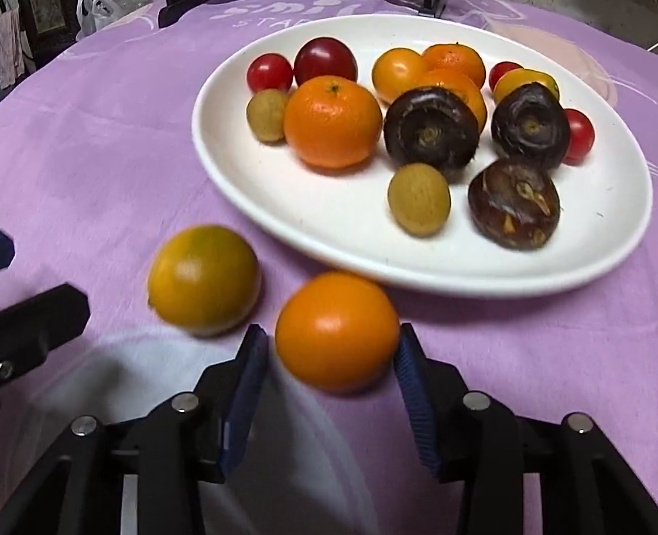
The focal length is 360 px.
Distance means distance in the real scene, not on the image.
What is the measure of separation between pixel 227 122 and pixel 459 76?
0.123m

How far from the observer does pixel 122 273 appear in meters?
0.147

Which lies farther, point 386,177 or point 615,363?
point 386,177

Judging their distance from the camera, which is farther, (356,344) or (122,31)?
(122,31)

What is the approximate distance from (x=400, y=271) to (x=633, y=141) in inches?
7.01

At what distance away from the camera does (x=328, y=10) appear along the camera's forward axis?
0.314 meters

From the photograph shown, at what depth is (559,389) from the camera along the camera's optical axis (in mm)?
111

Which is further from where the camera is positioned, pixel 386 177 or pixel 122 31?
pixel 122 31

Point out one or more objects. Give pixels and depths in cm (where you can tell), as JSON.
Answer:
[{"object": "yellow-orange citrus", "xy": [205, 278], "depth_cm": 11.1}, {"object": "clear round plate", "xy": [336, 211]}, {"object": "small orange", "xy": [336, 332], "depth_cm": 10.0}]

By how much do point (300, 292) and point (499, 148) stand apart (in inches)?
5.18

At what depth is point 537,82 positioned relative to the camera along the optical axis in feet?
0.478

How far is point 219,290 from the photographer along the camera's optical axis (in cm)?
11.2

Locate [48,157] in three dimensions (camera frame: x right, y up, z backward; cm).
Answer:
(-21.3, 7.9, -20.2)

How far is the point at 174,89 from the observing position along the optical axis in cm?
23.7

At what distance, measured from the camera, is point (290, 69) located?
191mm

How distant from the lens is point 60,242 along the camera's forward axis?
15.9 cm

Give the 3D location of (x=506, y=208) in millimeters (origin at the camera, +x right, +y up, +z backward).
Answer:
(69, 22, -127)

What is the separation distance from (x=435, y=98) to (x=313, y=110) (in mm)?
52
